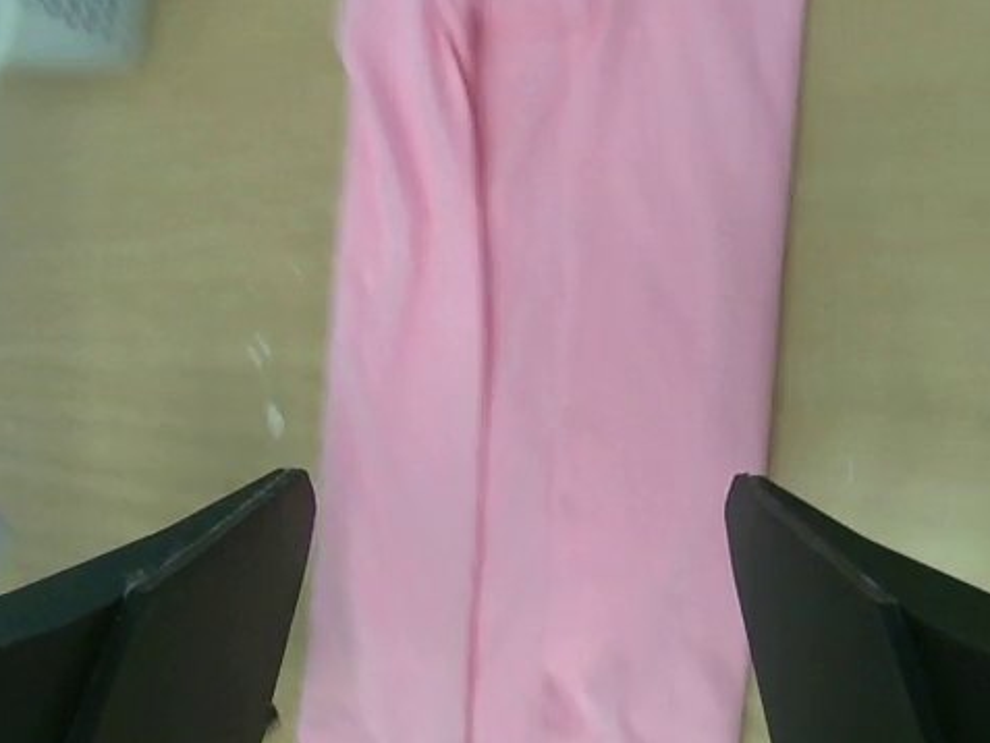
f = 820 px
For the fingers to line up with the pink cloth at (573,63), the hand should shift 2.1 cm right.
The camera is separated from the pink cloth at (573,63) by 34.9 cm.
